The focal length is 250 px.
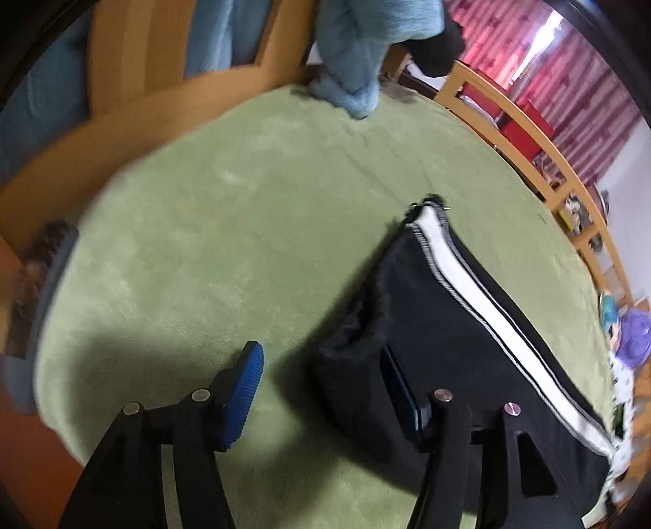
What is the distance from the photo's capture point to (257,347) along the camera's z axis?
0.376 ft

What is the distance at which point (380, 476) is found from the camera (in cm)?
12.1

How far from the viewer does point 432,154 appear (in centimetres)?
41.5

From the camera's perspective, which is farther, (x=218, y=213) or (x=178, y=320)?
(x=218, y=213)

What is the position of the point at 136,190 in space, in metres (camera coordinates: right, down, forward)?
(-0.153, -0.076, 0.155)

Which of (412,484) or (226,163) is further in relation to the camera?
(226,163)

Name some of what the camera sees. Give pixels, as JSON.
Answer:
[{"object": "bunched hem", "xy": [358, 349]}]

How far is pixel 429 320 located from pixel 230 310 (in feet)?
0.48

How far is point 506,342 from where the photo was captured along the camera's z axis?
0.669ft

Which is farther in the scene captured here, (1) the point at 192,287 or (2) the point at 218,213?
(2) the point at 218,213

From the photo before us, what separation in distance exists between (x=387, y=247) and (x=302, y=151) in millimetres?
146

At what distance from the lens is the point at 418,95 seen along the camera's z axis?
0.69 m

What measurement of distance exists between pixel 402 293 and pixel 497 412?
127 millimetres

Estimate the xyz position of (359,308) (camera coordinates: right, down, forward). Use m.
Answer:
(0.025, 0.017, 0.165)

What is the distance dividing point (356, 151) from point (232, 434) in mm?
330

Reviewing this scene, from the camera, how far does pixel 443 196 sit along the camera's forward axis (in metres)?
0.33

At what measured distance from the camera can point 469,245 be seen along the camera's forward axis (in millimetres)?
291

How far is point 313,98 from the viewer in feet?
1.11
